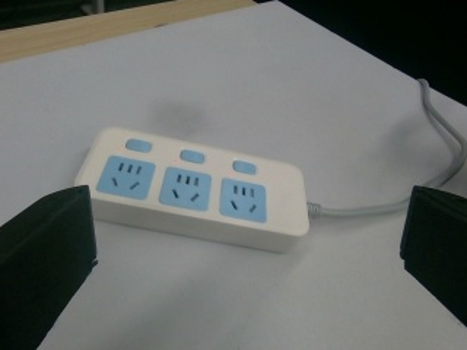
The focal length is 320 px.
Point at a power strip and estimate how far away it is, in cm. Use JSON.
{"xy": [174, 185], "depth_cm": 22.9}
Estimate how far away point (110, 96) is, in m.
0.319
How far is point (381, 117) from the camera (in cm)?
40.1
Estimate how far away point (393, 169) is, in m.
0.339
